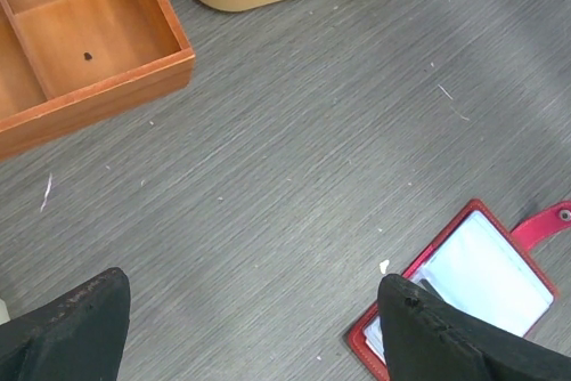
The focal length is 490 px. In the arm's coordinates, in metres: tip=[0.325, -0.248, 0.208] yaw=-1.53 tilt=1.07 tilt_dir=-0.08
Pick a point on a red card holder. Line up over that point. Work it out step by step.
Red card holder: pixel (560, 217)
Going straight down, the gripper lands at: (192, 297)
Error right in the image ≈ 0.280 m
Error up in the image ≈ 0.064 m
Image right, in the arm's axes = (cos(yaw), sin(yaw)) = (cos(-1.53), sin(-1.53)) = (0.041, -0.999)
Image up, in the arm's axes = (-sin(yaw), cos(yaw)) = (0.999, 0.041)
Move = error right * image right + error up * image up = 0.280 * (0.041, -0.999) + 0.064 * (0.999, 0.041) = (0.075, -0.277) m
Target = tip + move = (0.325, -0.248) + (0.075, -0.277) = (0.400, -0.525) m
Length of the move = sqrt(0.075^2 + (-0.277)^2) = 0.287 m
Lined up already (within 0.02 m)? 0.287 >= 0.02, so no
